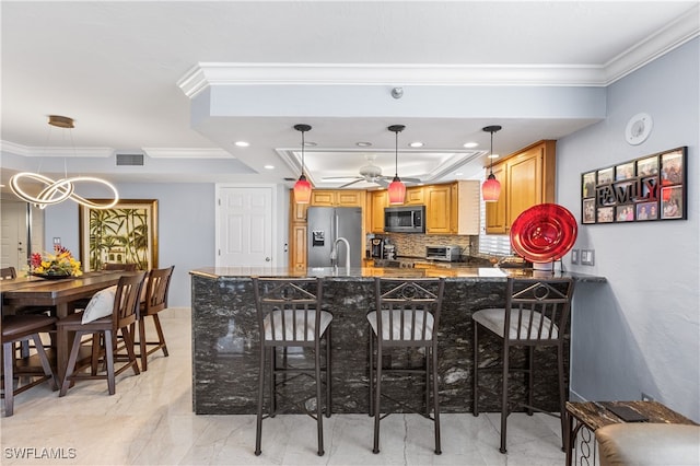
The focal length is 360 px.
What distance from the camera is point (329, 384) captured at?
8.05 feet

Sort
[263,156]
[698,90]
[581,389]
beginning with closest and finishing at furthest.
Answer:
[698,90] → [581,389] → [263,156]

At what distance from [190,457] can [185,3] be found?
240 centimetres

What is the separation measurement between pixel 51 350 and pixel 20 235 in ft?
17.5

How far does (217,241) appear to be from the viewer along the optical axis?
5.35m

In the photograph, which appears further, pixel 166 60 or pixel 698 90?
pixel 166 60

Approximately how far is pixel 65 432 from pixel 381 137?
2.98 meters

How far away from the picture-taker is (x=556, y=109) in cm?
238

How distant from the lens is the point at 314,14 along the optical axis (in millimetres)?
1783

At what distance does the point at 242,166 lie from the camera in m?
4.69

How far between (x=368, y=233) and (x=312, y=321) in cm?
401

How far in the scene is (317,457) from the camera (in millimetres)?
2078

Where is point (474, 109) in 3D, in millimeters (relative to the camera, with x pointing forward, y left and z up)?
(2381, -822, 815)

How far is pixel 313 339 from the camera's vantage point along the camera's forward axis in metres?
2.14

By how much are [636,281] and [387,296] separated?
58.0 inches

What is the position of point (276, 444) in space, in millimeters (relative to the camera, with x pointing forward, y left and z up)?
(2199, 451, -1294)

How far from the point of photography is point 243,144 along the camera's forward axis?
10.3ft

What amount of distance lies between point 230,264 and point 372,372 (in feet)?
11.4

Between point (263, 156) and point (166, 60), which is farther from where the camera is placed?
point (263, 156)

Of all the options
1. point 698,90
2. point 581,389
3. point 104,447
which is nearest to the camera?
point 698,90

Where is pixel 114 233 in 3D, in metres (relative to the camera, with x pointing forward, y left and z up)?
(5.44, 3.57, -0.01)

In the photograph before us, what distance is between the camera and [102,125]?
140 inches
